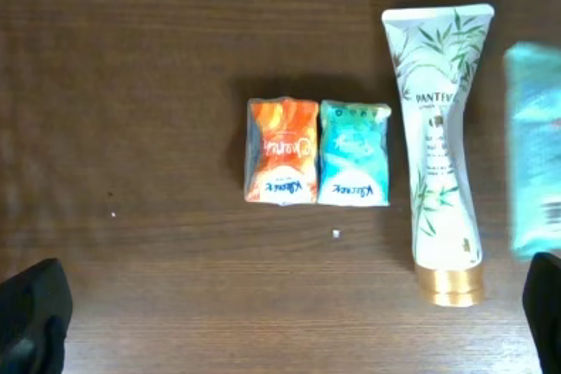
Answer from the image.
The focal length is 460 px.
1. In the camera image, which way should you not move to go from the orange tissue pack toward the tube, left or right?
Left.
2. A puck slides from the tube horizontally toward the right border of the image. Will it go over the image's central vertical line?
No.
